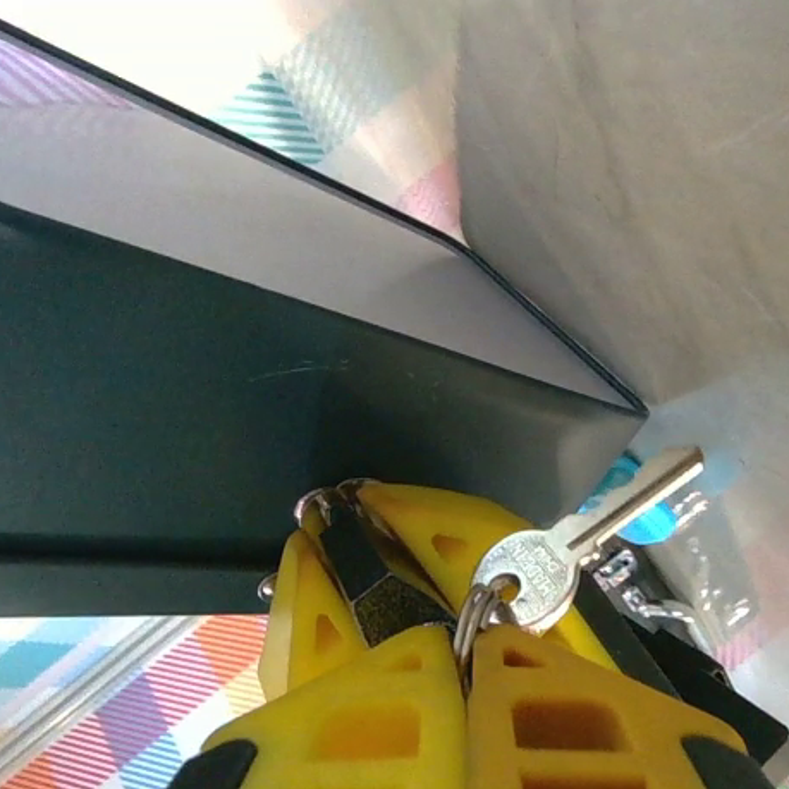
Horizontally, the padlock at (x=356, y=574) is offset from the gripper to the left.
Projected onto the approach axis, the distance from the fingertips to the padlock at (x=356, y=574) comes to 2.0 centimeters.
